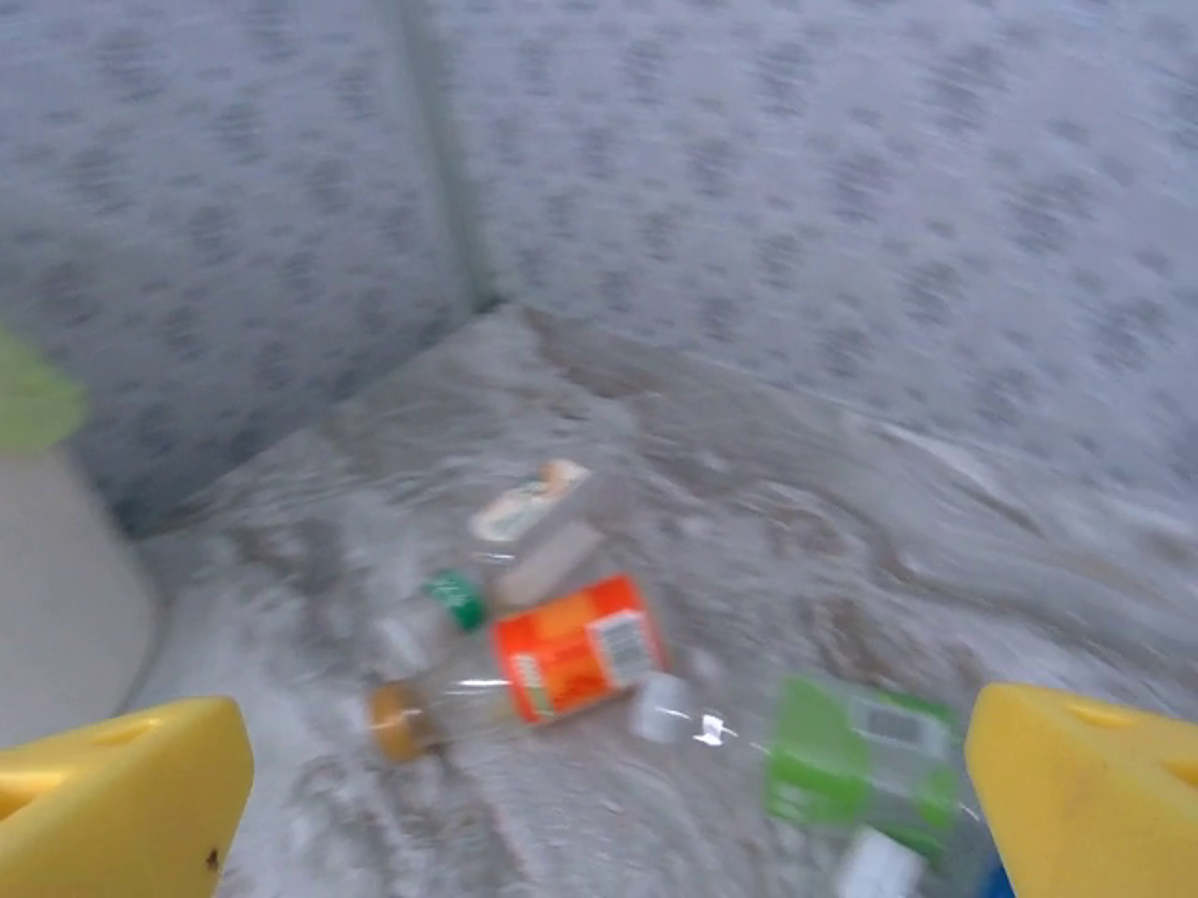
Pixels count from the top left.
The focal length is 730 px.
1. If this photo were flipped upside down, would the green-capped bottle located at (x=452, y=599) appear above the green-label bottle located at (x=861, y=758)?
no
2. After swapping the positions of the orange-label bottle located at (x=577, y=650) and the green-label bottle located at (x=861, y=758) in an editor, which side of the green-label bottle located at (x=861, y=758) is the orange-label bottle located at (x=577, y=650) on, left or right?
right
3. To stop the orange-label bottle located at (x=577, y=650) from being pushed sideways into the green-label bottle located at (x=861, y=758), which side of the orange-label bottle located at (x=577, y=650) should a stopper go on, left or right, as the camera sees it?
right
